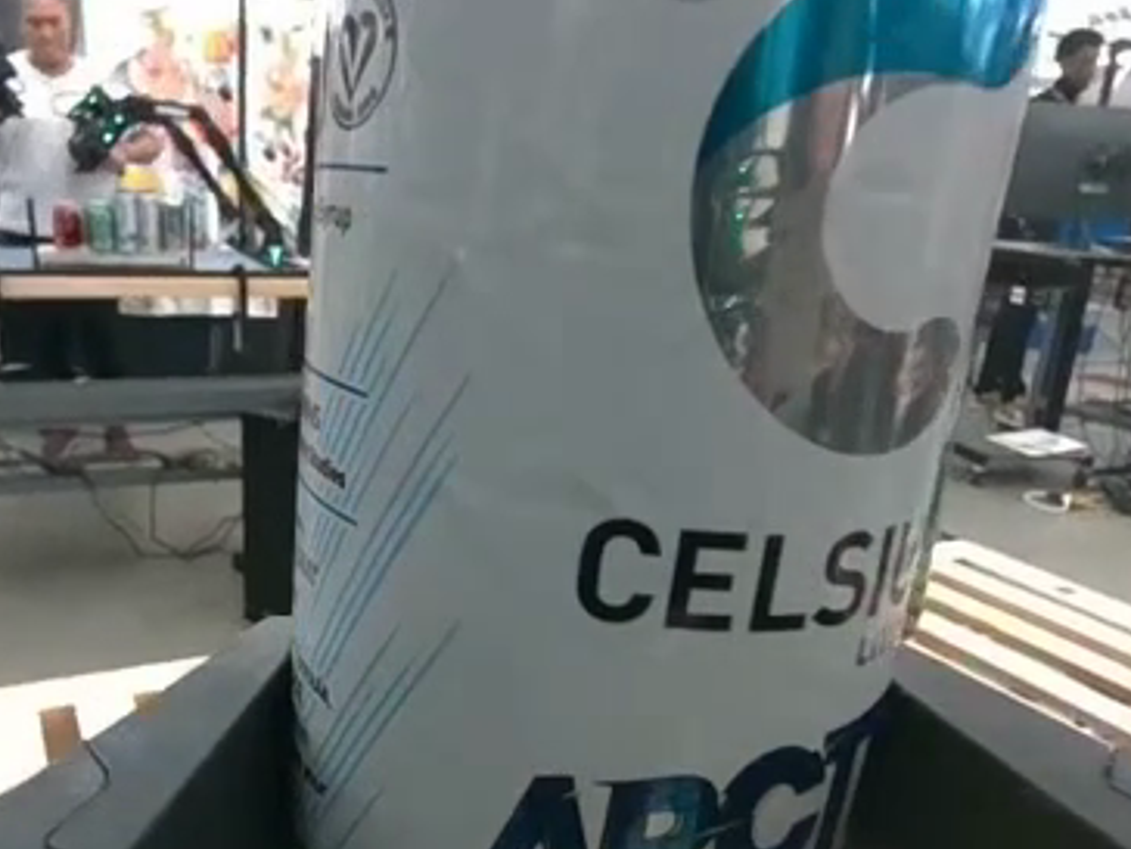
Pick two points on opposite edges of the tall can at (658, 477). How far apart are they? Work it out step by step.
Real size ≈ 4.8 cm
Endpoints: (303, 457), (932, 494)
Size in the image = √((932 − 303)² + (494 − 457)²) = 630 px
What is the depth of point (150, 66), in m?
4.197
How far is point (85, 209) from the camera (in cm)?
265.5
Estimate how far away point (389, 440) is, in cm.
7.2
